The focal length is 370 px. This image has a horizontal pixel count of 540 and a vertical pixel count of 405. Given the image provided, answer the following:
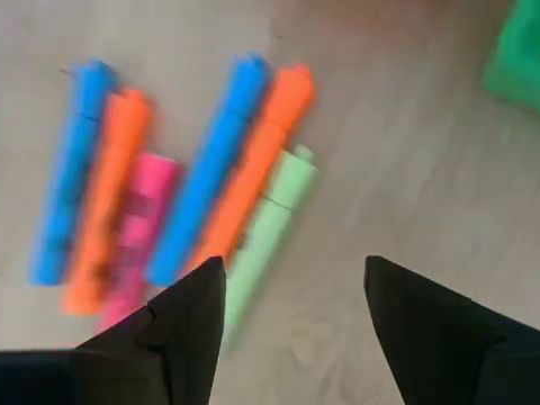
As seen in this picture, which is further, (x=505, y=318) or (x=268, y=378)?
(x=268, y=378)

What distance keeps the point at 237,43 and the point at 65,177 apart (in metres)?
0.11

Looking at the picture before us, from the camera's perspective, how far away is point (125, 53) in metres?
0.19

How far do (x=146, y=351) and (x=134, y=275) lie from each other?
0.441ft

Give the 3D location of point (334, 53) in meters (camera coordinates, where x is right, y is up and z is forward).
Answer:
(0.031, 0.073, 0.179)

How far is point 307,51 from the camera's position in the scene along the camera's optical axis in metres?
0.18

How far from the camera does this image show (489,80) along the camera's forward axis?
16.0cm

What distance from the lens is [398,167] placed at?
178mm

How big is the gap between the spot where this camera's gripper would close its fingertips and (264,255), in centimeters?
7.0

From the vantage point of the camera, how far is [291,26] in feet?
0.59

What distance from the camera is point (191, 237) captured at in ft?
0.57

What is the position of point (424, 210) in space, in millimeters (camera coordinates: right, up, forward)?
(74, -4, 177)

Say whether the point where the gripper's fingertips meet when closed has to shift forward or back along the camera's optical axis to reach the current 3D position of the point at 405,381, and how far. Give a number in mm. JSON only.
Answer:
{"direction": "back", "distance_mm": 26}

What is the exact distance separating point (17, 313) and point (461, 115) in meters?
0.26

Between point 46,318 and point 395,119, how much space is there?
0.22 metres

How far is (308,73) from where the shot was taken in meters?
0.18

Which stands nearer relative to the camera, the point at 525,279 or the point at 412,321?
the point at 412,321

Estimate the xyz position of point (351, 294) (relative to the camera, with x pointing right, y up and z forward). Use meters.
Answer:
(0.040, -0.046, 0.182)

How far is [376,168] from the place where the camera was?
0.588ft

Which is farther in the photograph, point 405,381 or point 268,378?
point 268,378

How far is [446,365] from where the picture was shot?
6.8 centimetres

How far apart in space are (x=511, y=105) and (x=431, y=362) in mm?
147

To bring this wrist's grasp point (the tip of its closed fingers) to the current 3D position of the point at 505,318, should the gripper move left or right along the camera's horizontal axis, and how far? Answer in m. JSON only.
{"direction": "right", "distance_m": 0.037}

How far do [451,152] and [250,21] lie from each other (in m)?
0.12

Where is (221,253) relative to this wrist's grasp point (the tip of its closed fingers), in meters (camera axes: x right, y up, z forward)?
(-0.030, -0.004, 0.064)
